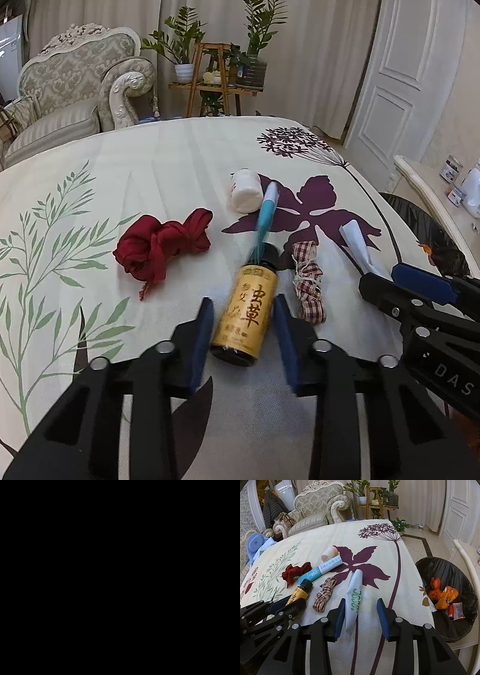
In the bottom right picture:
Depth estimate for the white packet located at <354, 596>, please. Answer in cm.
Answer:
I'd say 11.4 centimeters.
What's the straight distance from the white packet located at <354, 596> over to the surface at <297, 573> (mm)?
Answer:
Looks like 123 millimeters.
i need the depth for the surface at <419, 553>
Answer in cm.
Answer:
Roughly 105.6 centimeters.
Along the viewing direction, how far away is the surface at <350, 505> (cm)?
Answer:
Roughly 107.7 centimeters.
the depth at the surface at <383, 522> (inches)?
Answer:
It's 11.2 inches away.
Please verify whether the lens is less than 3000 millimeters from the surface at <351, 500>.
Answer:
yep
